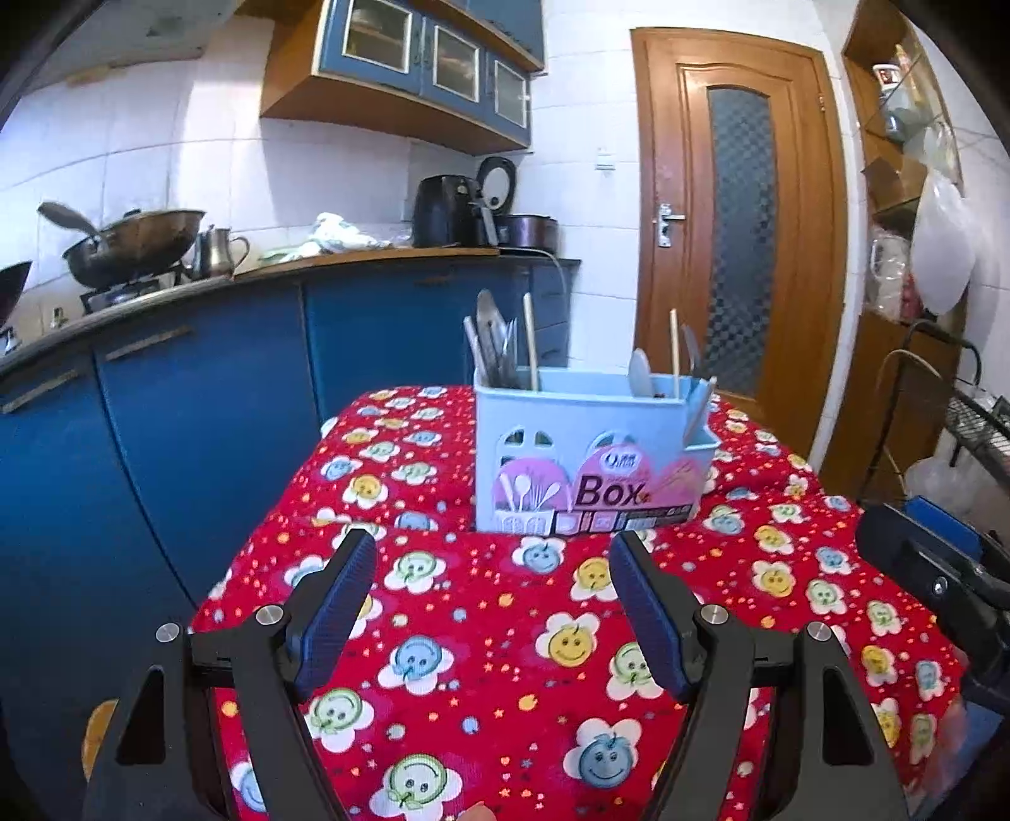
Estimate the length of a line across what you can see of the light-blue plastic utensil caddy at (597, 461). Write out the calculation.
Real size ≈ 12.6 cm
Opposite edges: (596, 370), (598, 532)
Size in the image = √((598 - 596)² + (532 - 370)²) = 162 px
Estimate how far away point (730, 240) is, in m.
1.152
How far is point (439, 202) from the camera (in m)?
1.109
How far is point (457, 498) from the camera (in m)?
0.341
